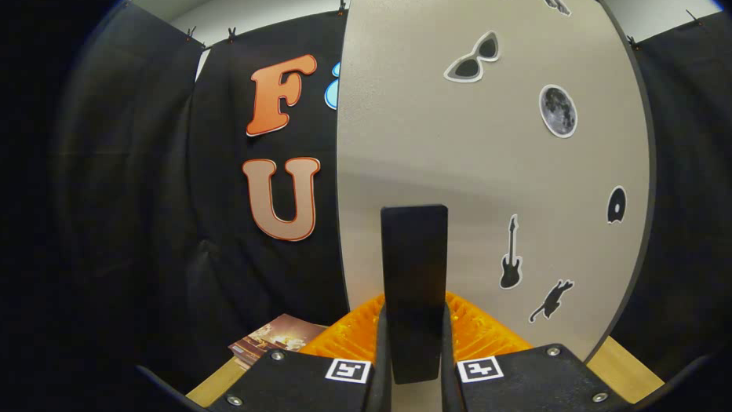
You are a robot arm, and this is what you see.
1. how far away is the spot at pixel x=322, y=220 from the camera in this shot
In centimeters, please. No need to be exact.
I'd say 91 centimeters.
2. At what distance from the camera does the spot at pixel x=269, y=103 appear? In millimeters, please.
Estimated at 907 millimeters.
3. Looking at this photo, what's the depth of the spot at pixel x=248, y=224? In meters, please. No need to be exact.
Around 1.01 meters.
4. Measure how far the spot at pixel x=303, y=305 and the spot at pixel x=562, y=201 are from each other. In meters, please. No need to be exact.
I get 1.04 meters.
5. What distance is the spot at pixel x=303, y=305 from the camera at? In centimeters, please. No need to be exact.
Estimated at 99 centimeters.
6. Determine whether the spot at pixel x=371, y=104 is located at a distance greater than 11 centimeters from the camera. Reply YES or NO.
YES
